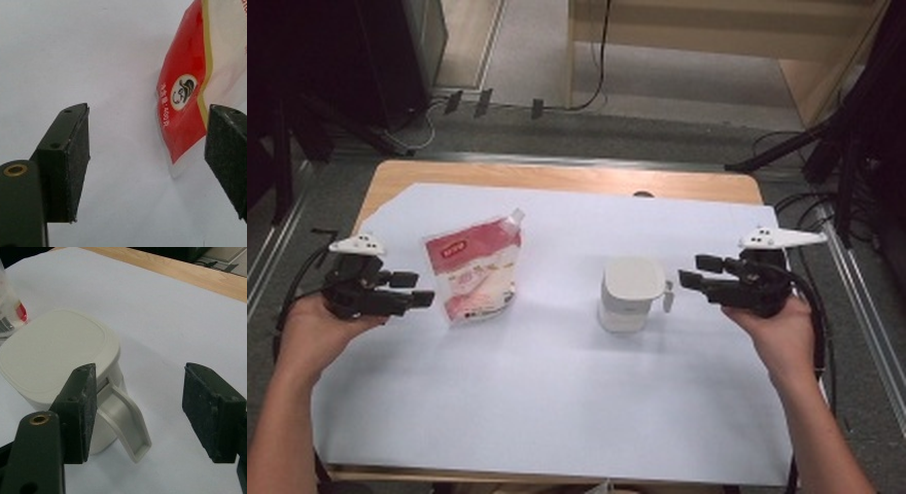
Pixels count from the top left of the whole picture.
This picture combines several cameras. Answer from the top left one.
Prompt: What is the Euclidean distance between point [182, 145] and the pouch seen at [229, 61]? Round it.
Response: around 5 cm

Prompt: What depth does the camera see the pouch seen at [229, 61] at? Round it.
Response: around 13 cm

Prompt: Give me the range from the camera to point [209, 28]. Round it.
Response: around 15 cm

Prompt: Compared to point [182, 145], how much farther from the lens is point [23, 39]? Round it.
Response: around 5 cm

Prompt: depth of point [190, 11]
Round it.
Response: around 17 cm

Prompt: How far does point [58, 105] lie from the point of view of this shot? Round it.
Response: around 18 cm

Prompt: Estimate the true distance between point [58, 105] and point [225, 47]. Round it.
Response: around 11 cm

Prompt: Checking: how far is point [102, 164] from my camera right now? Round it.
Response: around 17 cm

